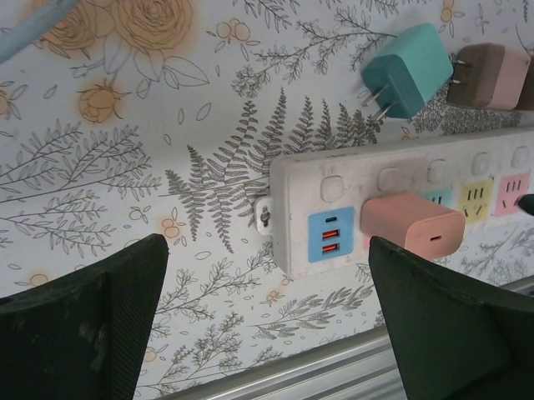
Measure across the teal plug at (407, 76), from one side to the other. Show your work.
Actual span ≈ 4.4 cm
Edge pixels: (381, 50), (430, 98)
Span in the image = √((430 - 381)² + (98 - 50)²) = 69 px
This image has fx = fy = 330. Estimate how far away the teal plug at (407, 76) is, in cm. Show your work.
Depth = focal length · actual span / span in the image = 330 · 4.4 / 69 = 21.0 cm
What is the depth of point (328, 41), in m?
0.205
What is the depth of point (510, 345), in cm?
6.1
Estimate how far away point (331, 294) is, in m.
0.267
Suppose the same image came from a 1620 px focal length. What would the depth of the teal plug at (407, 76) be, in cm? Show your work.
Depth = focal length · actual span / span in the image = 1620 · 4.4 / 69 = 103.3 cm
